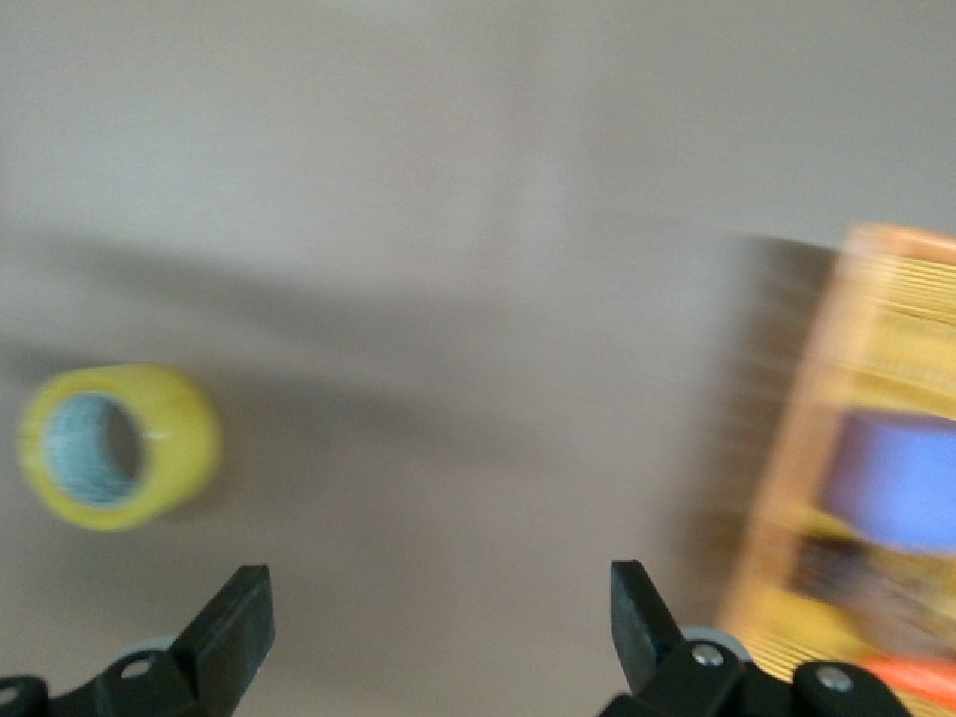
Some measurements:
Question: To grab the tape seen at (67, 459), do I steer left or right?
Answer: left

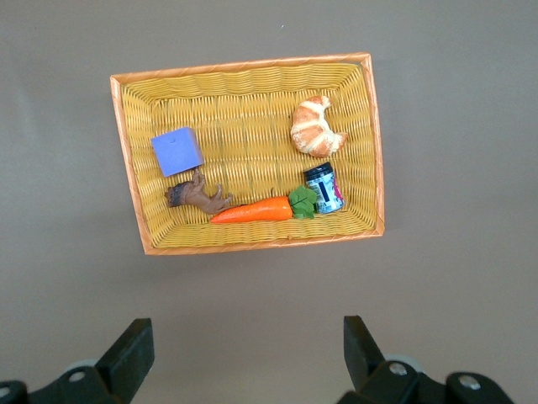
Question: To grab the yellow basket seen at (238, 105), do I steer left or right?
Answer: left

